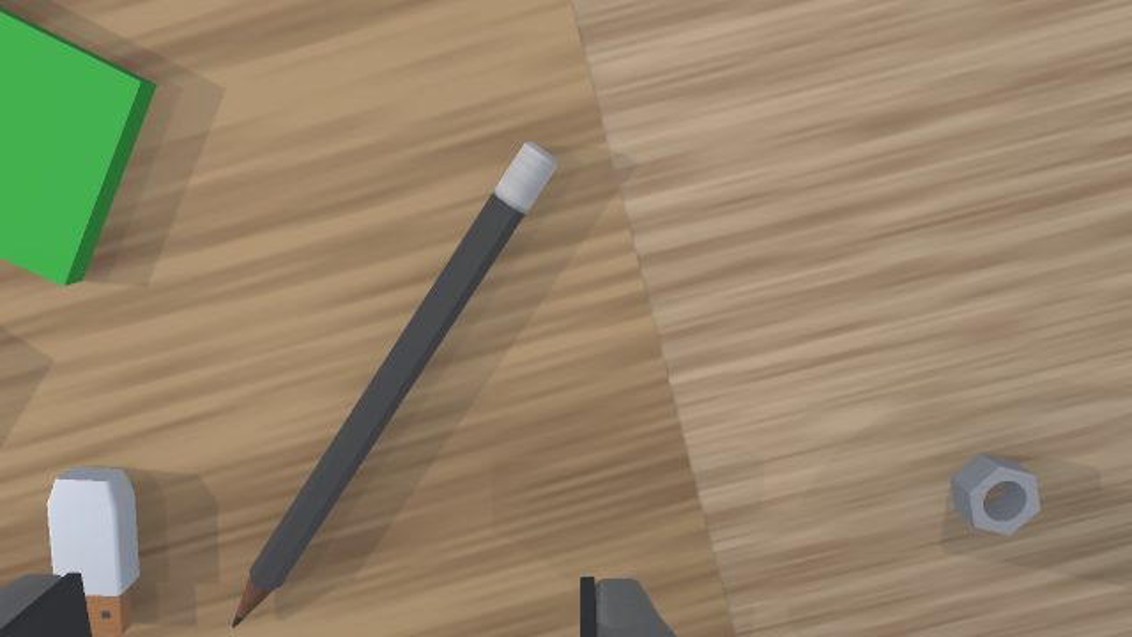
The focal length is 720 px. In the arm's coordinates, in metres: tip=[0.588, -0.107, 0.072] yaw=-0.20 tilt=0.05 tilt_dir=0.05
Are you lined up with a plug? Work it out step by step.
Plug: at (96, 542)
Where the gripper would land: (416, 440)
Gap right in the image ≈ -0.073 m
Gap up in the image ≈ -0.020 m
Image right, in the arm's axes = (cos(yaw), sin(yaw)) = (cos(-0.20), sin(-0.20)) = (0.980, -0.199)
Image up, in the arm's axes = (-sin(yaw), cos(yaw)) = (0.199, 0.980)
Move = gap right × image right + gap up × image up = -0.073 × (0.980, -0.199) + (-0.020) × (0.199, 0.980) = (-0.076, -0.005) m
Goal = tip + move = (0.588, -0.107) + (-0.076, -0.005) = (0.512, -0.112) m
Distance to move = √((-0.076)² + (-0.005)²) = 0.076 m
Lined up (within 0.02 m)? 0.076 ≥ 0.02, so no
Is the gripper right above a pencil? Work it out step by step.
Pencil: at (398, 372)
Where the gripper would land: (416, 440)
Gap right in the image ≈ -0.002 m
Gap up in the image ≈ 0.019 m
Image right, in the arm's axes = (cos(yaw), sin(yaw)) = (cos(-0.20), sin(-0.20)) = (0.980, -0.199)
Image up, in the arm's axes = (-sin(yaw), cos(yaw)) = (0.199, 0.980)
Move = gap right × image right + gap up × image up = -0.002 × (0.980, -0.199) + 0.019 × (0.199, 0.980) = (0.002, 0.019) m
Goal = tip + move = (0.588, -0.107) + (0.002, 0.019) = (0.590, -0.088) m
Distance to move = √(0.002² + 0.019²) = 0.019 m
Lined up (within 0.02 m)? 0.019 < 0.02, so yes
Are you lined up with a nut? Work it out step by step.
Nut: at (1009, 499)
Where the gripper would land: (416, 440)
Gap right in the image ≈ 0.143 m
Gap up in the image ≈ -0.017 m
Image right, in the arm's axes = (cos(yaw), sin(yaw)) = (cos(-0.20), sin(-0.20)) = (0.980, -0.199)
Image up, in the arm's axes = (-sin(yaw), cos(yaw)) = (0.199, 0.980)
Move = gap right × image right + gap up × image up = 0.143 × (0.980, -0.199) + (-0.017) × (0.199, 0.980) = (0.137, -0.045) m
Goal = tip + move = (0.588, -0.107) + (0.137, -0.045) = (0.725, -0.152) m
Distance to move = √(0.137² + (-0.045)²) = 0.144 m
Lined up (within 0.02 m)? 0.144 ≥ 0.02, so no
